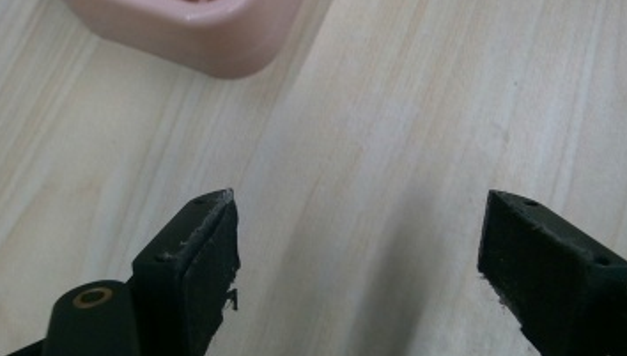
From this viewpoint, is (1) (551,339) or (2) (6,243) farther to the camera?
(2) (6,243)

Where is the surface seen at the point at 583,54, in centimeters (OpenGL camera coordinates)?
(10.0, 4.6, -14.0)

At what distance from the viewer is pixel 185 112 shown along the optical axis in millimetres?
146

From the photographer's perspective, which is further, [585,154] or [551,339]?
[585,154]

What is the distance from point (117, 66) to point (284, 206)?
0.279ft

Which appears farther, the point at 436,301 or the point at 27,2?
the point at 27,2

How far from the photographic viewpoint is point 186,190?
0.459 feet

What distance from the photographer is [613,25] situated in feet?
0.462

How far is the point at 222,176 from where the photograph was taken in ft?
0.460

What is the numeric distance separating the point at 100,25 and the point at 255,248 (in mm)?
99

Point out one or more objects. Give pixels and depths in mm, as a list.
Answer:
- dish [190, 23]: 118 mm

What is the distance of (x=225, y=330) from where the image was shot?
13.0 cm

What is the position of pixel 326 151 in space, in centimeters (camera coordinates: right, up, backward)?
(0.5, 0.9, -13.9)

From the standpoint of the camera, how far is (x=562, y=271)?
69mm

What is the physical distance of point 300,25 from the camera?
0.149 m

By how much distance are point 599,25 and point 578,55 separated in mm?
15

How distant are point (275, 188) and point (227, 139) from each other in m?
0.026

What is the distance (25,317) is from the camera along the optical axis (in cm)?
13.5
